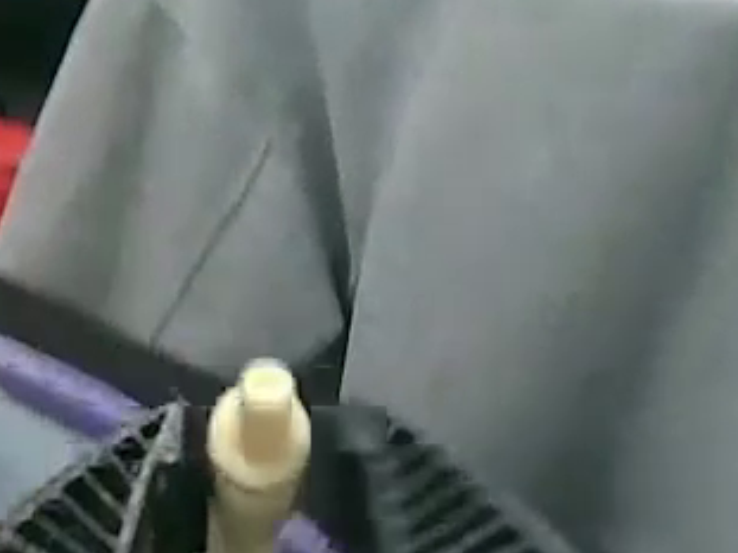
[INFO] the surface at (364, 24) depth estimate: 66.5 centimetres
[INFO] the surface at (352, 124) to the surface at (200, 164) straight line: 11.2 centimetres
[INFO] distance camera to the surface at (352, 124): 69.1 centimetres
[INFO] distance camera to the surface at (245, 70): 70.7 centimetres
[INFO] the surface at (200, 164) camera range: 72.4 centimetres
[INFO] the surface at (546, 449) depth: 70.8 centimetres
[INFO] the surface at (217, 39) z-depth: 69.7 centimetres
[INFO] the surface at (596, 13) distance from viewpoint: 60.7 centimetres
